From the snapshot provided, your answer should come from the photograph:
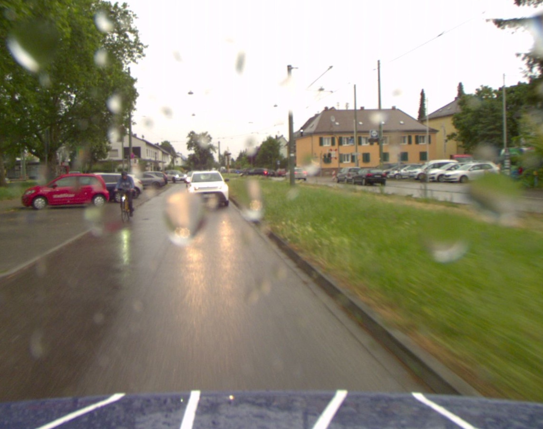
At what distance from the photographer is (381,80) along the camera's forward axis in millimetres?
43879

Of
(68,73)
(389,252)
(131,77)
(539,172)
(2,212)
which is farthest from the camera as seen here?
(131,77)

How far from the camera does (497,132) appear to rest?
53.6 m

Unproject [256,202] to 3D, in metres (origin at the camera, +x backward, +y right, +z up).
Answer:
(-16.91, -0.76, 0.51)

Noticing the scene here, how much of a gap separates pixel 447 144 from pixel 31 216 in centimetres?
7749

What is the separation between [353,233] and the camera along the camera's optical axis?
339 inches

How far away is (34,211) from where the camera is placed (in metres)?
16.3

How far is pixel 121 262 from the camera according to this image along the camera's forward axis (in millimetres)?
7814

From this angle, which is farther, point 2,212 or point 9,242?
point 2,212

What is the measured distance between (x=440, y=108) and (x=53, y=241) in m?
85.3

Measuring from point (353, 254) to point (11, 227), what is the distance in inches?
408

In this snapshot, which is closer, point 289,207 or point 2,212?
point 289,207

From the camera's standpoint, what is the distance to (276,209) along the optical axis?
521 inches

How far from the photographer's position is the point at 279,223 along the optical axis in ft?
36.4

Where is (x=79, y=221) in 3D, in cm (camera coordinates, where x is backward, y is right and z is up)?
(-1362, -649, -24)

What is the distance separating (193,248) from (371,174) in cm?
2938

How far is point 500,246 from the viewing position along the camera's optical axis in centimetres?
758

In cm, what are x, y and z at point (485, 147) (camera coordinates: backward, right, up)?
(-5454, 2383, 796)

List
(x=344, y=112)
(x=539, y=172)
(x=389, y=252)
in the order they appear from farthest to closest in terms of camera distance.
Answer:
(x=344, y=112), (x=539, y=172), (x=389, y=252)

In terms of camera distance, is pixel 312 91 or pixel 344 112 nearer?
pixel 312 91

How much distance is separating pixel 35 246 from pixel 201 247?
3.80 metres

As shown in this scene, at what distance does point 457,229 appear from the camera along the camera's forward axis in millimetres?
9715

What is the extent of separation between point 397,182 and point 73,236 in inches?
1279
